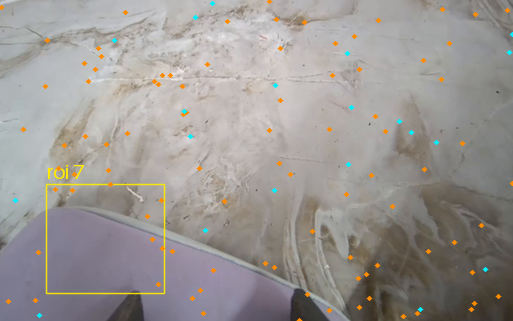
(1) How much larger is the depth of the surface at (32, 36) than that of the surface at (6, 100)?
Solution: 0.036 meters
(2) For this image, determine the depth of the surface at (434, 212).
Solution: 0.175 meters
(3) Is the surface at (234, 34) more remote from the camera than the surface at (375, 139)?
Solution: yes
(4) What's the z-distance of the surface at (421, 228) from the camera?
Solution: 0.169 meters
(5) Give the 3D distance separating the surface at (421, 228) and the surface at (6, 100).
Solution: 0.319 meters
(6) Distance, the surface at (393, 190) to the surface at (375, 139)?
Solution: 0.037 meters
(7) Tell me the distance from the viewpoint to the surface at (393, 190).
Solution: 0.178 meters
